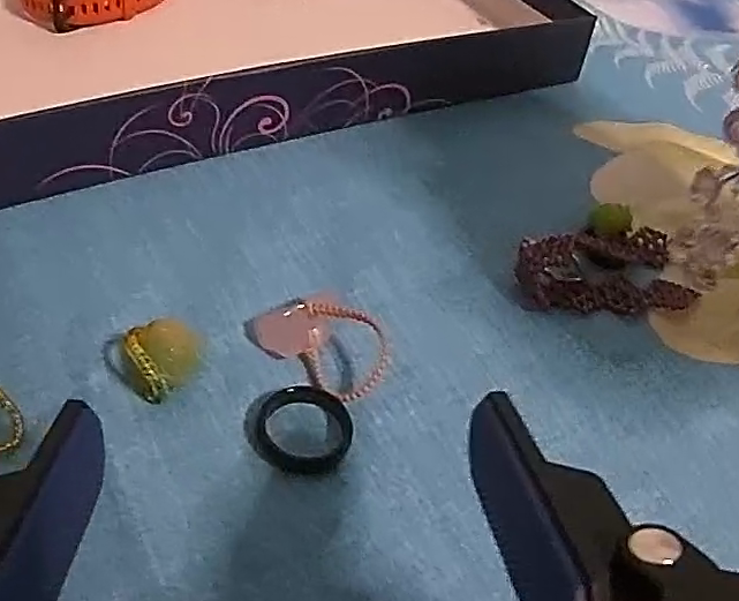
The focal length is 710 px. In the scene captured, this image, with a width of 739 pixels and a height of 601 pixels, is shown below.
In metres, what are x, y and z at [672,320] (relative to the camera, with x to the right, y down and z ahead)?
(0.093, 0.008, 0.204)

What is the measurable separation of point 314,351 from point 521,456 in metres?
0.09

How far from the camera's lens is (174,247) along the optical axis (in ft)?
0.64

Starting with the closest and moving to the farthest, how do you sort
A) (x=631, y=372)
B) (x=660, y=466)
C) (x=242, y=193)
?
(x=660, y=466) < (x=631, y=372) < (x=242, y=193)

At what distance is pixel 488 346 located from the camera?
188 mm

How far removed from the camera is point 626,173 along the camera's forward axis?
0.824 feet

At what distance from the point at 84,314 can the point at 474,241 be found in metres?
0.12

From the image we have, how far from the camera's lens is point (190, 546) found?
0.14 m

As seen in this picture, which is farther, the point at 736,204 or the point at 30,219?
the point at 30,219

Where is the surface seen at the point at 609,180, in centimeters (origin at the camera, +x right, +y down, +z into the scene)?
(8.8, -4.2, 24.6)

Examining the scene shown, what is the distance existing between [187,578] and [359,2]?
27.3cm

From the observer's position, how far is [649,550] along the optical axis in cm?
7.9

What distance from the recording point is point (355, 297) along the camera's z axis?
0.19m

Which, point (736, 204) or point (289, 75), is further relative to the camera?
point (289, 75)

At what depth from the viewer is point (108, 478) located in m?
0.14

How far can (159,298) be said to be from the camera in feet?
0.60

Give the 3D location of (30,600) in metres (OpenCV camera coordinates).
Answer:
(-0.042, 0.040, 0.078)

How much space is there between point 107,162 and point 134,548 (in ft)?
0.40

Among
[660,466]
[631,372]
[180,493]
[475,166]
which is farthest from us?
[475,166]

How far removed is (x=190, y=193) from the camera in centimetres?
21.2

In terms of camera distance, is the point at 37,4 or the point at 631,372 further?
the point at 37,4

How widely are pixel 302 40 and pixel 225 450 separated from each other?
0.633ft

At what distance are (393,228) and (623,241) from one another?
7.5cm
